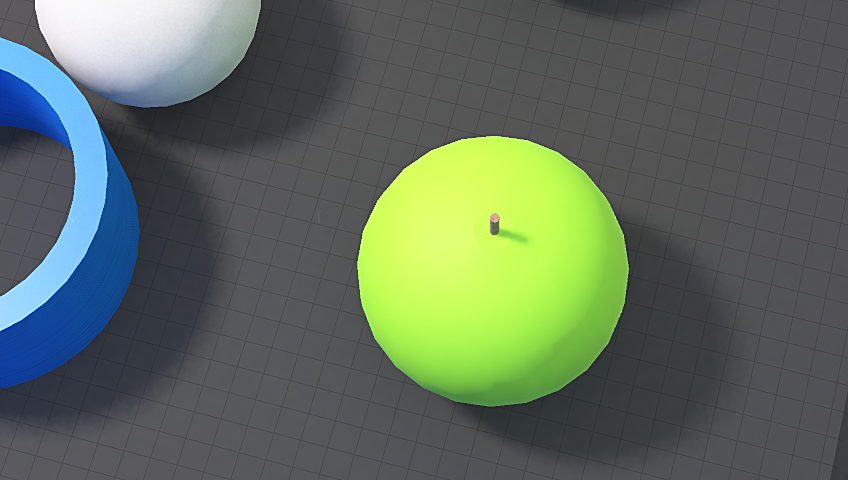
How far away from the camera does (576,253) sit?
1.444ft

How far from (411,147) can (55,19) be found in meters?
0.11

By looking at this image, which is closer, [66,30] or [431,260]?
[431,260]

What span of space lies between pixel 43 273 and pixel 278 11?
126 millimetres

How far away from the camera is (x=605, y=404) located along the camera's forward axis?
0.49 metres

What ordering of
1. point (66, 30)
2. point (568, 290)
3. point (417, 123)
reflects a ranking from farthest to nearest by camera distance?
point (417, 123) → point (66, 30) → point (568, 290)

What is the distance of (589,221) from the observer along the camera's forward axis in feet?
1.46

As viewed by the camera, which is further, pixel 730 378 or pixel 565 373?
pixel 730 378

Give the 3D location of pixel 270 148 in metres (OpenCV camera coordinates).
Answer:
(-0.047, -0.028, 0.521)

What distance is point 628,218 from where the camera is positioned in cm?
51.0

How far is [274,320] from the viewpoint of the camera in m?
0.50

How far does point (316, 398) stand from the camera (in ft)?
1.62

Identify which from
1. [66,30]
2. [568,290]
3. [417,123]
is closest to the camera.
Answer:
[568,290]

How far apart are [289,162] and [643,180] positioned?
10.8 centimetres

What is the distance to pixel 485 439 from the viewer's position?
0.49 metres

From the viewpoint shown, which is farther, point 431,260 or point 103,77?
point 103,77

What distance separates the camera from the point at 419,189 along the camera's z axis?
1.471 feet

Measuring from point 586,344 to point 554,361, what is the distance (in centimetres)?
1.0

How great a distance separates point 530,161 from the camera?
0.45 metres

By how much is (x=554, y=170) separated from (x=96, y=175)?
4.98 inches

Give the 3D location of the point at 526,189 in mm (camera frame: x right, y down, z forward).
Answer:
(27, -13, 443)

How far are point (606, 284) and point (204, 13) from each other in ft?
0.45

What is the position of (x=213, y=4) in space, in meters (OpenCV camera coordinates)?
(-0.060, -0.067, 0.478)
